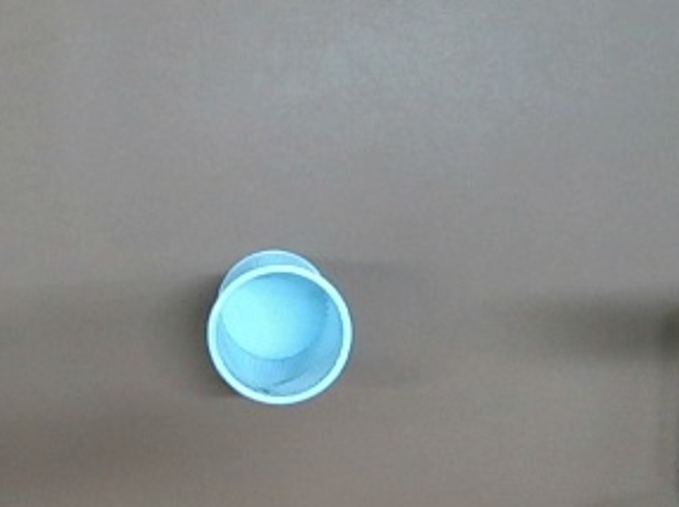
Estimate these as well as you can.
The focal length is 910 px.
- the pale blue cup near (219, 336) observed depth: 606 mm.
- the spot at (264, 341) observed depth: 663 mm.
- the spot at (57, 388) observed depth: 655 mm.
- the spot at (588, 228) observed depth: 689 mm.
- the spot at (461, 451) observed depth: 695 mm.
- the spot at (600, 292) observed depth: 695 mm.
